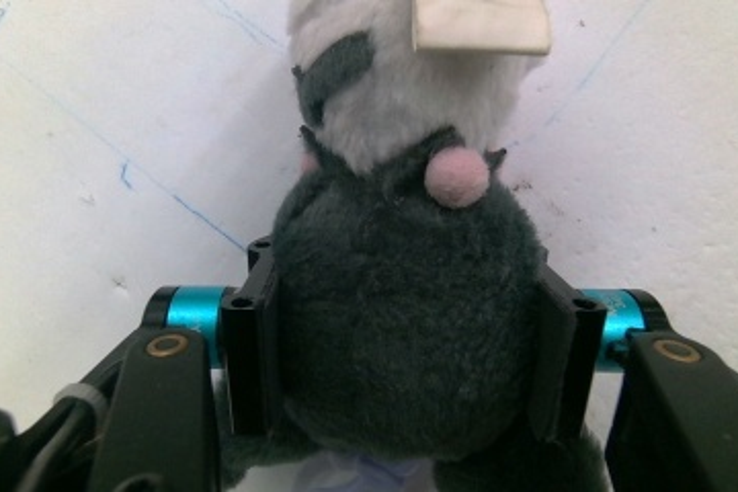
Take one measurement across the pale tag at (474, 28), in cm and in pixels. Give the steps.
Physical span ≈ 2.0 cm
Opposite edges: (413, 28), (550, 28)
Span in the image = 550 - 413 = 137 px
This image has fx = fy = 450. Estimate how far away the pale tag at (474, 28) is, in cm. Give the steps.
Distance from the camera = focal length × physical span / span in the image = 450 × 2.0 / 137 = 6.6 cm
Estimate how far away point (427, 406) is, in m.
0.077
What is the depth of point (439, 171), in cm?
7.4
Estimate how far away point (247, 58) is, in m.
0.133
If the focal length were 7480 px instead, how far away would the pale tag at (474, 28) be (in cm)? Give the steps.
Distance from the camera = focal length × physical span / span in the image = 7480 × 2.0 / 137 = 109.2 cm
